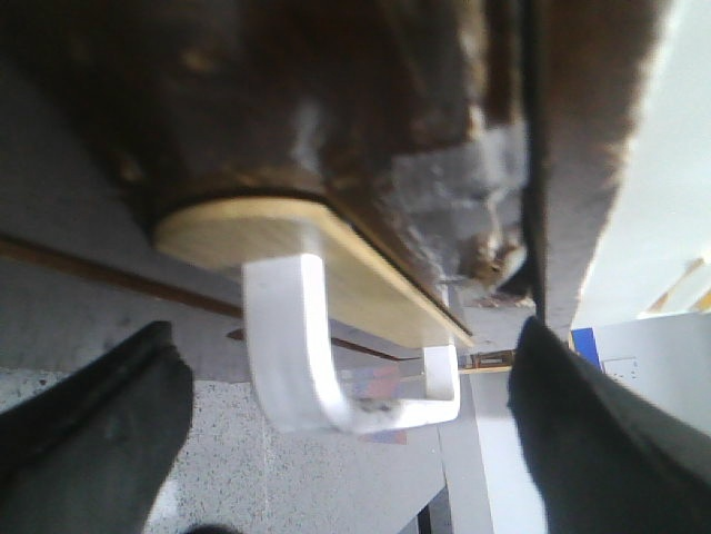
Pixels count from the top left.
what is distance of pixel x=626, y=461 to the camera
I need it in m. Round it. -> 0.07m
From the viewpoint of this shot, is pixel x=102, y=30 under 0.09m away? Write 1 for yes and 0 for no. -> 1
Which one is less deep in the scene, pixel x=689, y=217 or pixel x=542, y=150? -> Pixel x=542, y=150
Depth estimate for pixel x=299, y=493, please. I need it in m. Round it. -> 0.43m
